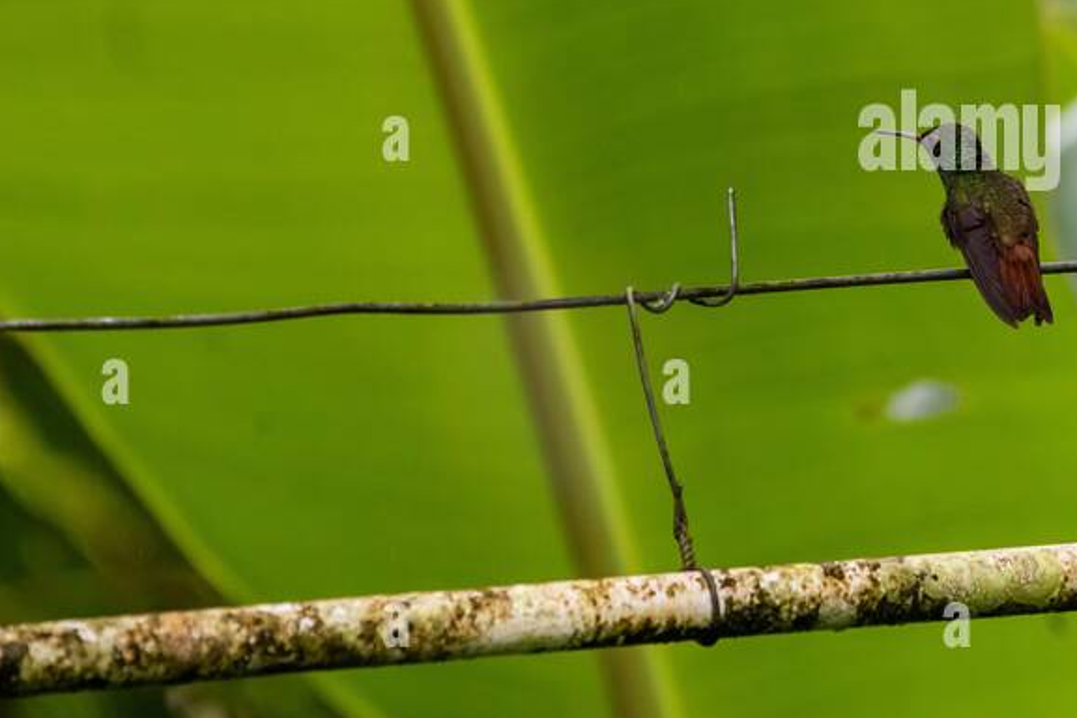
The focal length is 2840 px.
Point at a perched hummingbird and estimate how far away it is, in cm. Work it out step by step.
Pixel: (990, 225)
Edges: (941, 124), (1038, 326)
Span in pixels = sqrt((1038 - 941)^2 + (326 - 124)^2) = 224 px
True span ≈ 8.5 cm
Distance = focal length * true span / span in pixels = 2840 * 8.5 / 224 = 107.8 cm
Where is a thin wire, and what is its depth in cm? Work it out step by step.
Pixel: (670, 473)
Edges: (627, 290), (713, 642)
Span in pixels = sqrt((713 - 627)^2 + (642 - 290)^2) = 362 px
True span ≈ 12.7 cm
Distance = focal length * true span / span in pixels = 2840 * 12.7 / 362 = 99.6 cm
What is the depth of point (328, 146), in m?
1.356
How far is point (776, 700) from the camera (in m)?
1.416
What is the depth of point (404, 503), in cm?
141.4
